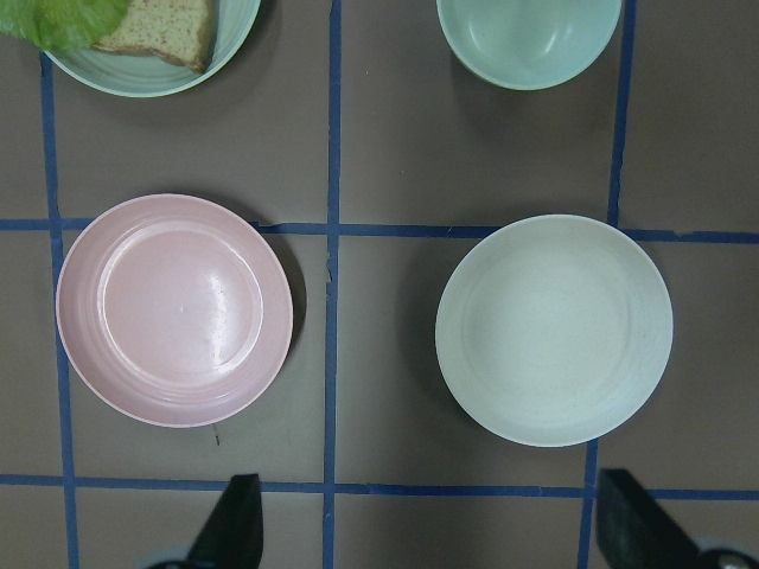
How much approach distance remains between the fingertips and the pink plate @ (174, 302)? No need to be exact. 0.33m
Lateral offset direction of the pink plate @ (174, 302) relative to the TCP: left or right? left
